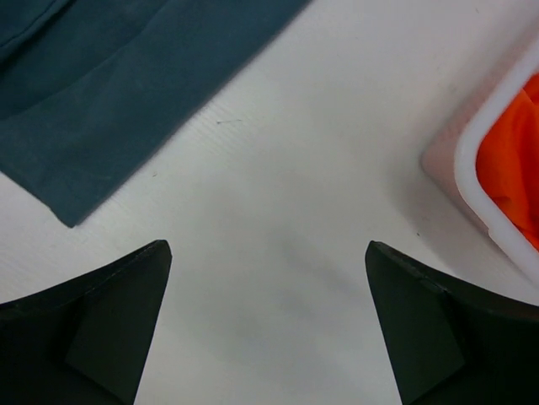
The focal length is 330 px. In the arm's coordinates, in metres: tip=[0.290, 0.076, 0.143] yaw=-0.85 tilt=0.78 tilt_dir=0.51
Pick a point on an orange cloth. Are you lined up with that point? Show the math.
Orange cloth: at (508, 156)
Spot straight below the gripper: (236, 210)
Gap right in the image ≈ 0.167 m
Gap up in the image ≈ 0.043 m
Image right, in the arm's axes = (cos(yaw), sin(yaw)) = (cos(-0.85), sin(-0.85)) = (0.660, -0.751)
Image up, in the arm's axes = (-sin(yaw), cos(yaw)) = (0.751, 0.660)
Move = gap right * image right + gap up * image up = 0.167 * (0.660, -0.751) + 0.043 * (0.751, 0.660) = (0.143, -0.097) m
Goal = tip + move = (0.290, 0.076) + (0.143, -0.097) = (0.433, -0.021) m
Distance to move = sqrt(0.143^2 + (-0.097)^2) = 0.173 m
Lined up (within 0.02 m)? 0.173 >= 0.02, so no
